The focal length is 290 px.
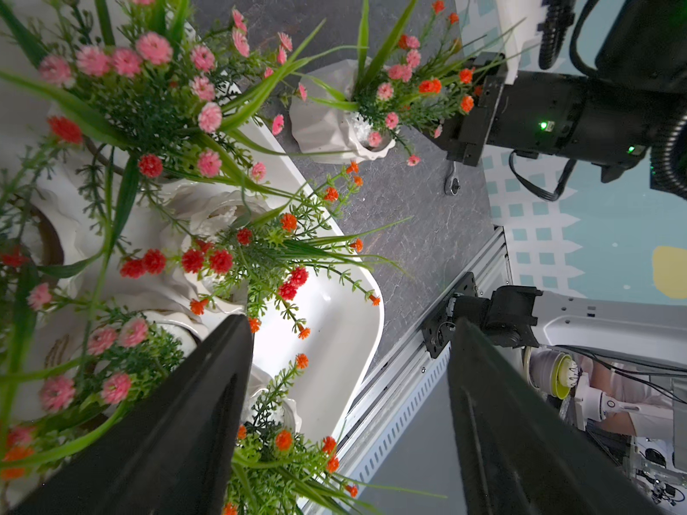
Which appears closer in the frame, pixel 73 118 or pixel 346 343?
pixel 73 118

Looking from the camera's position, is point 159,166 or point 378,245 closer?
point 159,166

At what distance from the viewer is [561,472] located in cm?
5.3

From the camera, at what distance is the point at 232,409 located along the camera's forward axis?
0.275 feet

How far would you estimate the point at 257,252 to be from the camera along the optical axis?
0.17 metres

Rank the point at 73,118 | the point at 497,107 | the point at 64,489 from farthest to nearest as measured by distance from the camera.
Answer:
the point at 497,107 → the point at 73,118 → the point at 64,489

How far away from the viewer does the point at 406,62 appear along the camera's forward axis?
0.21 metres

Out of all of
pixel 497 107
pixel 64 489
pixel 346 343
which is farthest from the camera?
pixel 346 343

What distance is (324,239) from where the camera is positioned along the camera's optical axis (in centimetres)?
18.4

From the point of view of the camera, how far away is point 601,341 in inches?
15.05

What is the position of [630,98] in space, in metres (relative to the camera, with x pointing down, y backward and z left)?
(-0.104, -0.209, -0.198)

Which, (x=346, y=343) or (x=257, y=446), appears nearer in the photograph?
(x=257, y=446)

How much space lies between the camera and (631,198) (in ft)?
1.89

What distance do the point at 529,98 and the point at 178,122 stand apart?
0.25 m

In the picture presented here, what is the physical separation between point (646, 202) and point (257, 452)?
2.474 ft

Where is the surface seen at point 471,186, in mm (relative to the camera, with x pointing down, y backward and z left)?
(-155, -687, -295)

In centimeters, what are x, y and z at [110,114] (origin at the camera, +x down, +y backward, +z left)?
(-5.3, -10.7, 9.3)

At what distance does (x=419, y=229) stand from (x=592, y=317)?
257mm

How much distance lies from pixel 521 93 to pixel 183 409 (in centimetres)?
28.8

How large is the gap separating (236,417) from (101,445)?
39mm

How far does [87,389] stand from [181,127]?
0.11 m

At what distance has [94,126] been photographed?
103 millimetres

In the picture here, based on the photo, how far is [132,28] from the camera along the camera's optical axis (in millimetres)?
111
